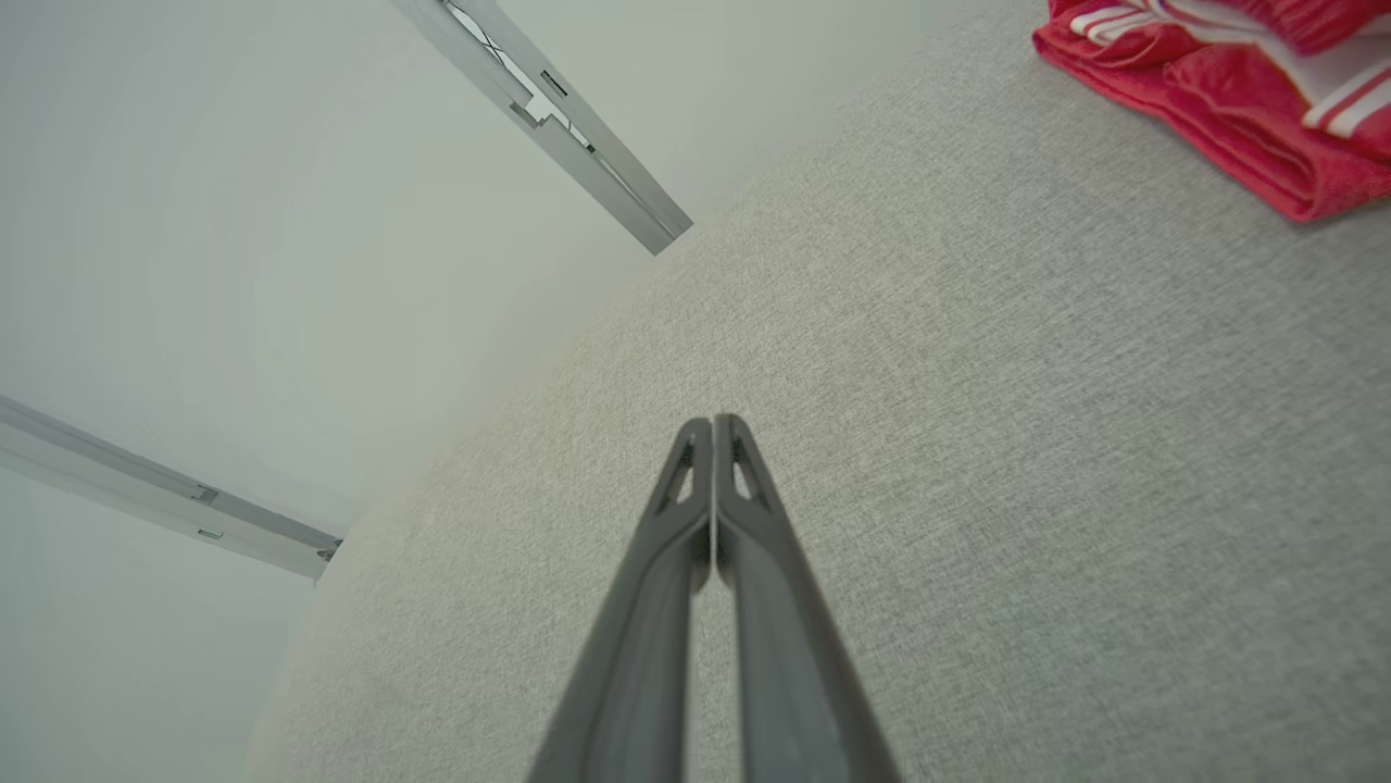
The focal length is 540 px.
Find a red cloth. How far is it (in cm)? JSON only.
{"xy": [1214, 88], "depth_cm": 16.8}
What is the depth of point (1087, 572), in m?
0.137
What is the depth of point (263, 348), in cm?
83.6
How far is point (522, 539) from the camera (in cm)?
31.6
